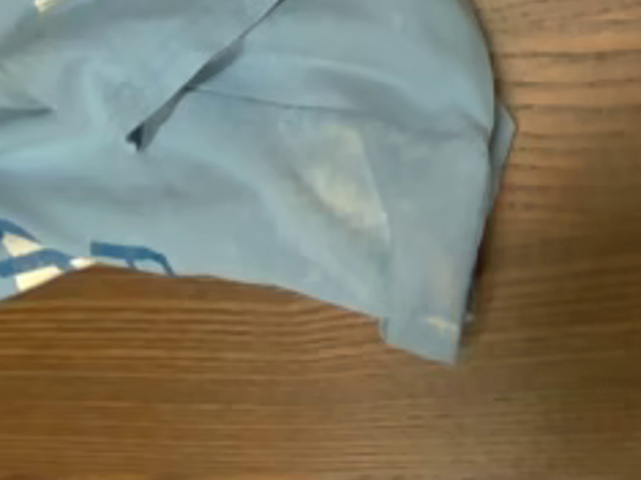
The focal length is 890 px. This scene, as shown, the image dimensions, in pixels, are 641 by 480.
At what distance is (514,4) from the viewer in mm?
304

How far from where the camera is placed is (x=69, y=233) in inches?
14.32

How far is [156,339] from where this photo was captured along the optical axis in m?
0.362

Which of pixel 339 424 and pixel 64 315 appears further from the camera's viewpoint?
pixel 64 315

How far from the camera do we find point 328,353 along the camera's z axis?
34.4cm

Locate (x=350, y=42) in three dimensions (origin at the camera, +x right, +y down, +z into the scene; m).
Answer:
(0.011, -0.071, 0.321)

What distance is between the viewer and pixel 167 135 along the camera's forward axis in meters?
0.345

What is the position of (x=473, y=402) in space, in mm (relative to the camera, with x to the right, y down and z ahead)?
(57, 61, 331)

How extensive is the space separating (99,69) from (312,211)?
0.101 m

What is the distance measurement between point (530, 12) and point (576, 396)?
137 millimetres

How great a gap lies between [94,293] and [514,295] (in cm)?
17.0

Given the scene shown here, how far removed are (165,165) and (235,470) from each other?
0.420 feet

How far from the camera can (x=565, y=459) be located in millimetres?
325

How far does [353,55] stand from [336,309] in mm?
95

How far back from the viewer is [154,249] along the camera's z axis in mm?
354

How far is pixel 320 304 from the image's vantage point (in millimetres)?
342

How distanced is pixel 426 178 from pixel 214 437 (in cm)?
13.9

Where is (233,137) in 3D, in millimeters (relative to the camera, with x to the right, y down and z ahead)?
(-33, -39, 338)

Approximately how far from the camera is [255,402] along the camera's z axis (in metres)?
0.355
